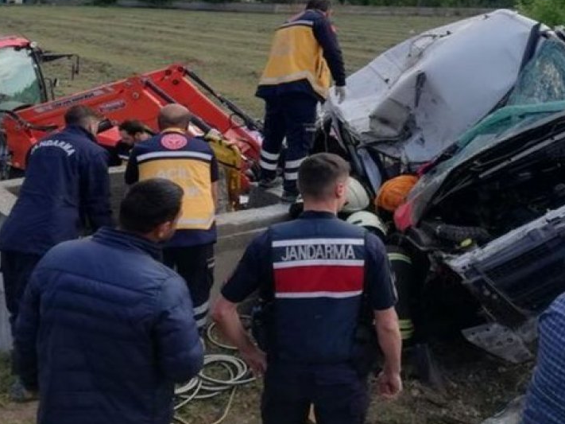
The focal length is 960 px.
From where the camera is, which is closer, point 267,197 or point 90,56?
point 267,197

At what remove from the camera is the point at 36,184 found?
18.2 feet

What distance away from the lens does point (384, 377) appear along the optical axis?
12.5ft

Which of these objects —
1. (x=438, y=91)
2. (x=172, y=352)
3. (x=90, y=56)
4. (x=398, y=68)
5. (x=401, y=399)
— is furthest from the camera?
(x=90, y=56)

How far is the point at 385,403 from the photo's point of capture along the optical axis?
17.3 ft

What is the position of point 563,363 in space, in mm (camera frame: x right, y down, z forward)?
(955, 515, 3208)

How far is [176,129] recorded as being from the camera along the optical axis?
570cm

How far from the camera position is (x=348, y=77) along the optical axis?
8447mm

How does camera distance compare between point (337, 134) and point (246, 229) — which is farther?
point (337, 134)

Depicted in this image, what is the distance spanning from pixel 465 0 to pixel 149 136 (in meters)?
60.7

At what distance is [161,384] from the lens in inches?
131

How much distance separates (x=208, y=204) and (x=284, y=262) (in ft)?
6.76

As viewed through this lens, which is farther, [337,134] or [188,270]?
[337,134]

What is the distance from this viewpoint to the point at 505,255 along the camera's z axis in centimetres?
495

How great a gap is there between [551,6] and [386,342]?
456 inches

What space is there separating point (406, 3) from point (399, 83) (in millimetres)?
62393

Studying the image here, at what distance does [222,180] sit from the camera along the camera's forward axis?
7.62 m

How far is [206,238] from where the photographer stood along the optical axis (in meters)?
5.54

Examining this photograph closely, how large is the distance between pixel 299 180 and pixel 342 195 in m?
0.17

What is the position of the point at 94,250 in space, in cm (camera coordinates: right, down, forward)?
(-62, 13, 323)

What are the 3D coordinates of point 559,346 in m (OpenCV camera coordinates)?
(0.95, 0.46, 3.23)

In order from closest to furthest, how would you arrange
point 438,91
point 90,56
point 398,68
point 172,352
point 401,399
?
1. point 172,352
2. point 401,399
3. point 438,91
4. point 398,68
5. point 90,56

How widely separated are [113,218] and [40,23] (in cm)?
3638
